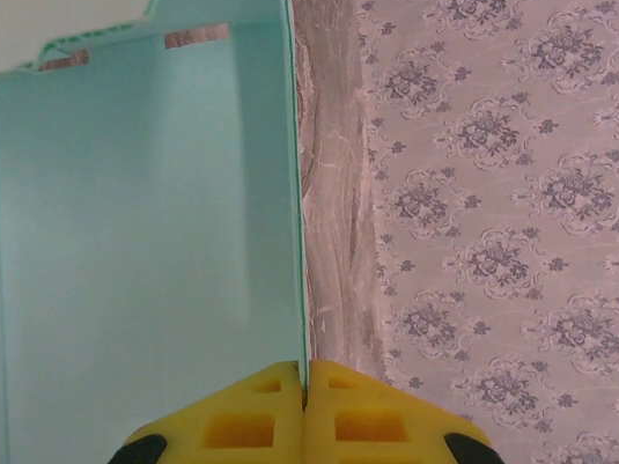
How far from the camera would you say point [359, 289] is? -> It's about 380 millimeters away.
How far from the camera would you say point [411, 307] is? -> It's about 447 millimeters away.
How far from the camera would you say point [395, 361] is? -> It's about 460 millimeters away.
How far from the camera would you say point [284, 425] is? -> It's about 68 millimeters away.
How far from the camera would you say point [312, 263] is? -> It's about 316 millimeters away.
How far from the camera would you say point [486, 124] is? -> It's about 398 millimeters away.
